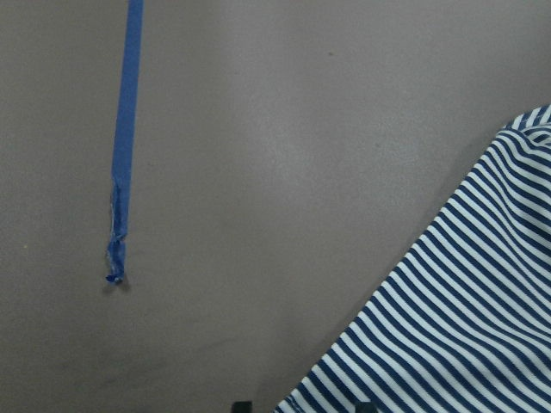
Operator: Could you tell me how far apart the spot at (455, 126) and the spot at (382, 105) really are, in centimeters? Number only.
Robot: 4.3
Operator: Camera-to-spot at (440, 170) range, in centimeters? Number only.
Robot: 21.5
Operator: Any idea how far the spot at (440, 170) is from the spot at (140, 343), in centimeters? Number only.
Robot: 17.1
Operator: Who's farther from the camera here, the spot at (382, 105) or the spot at (481, 328)?
Robot: spot at (382, 105)
Operator: I'd like to know the distance between the spot at (225, 208) and the spot at (481, 328). Answer in centimeters. Number only.
Robot: 13.0
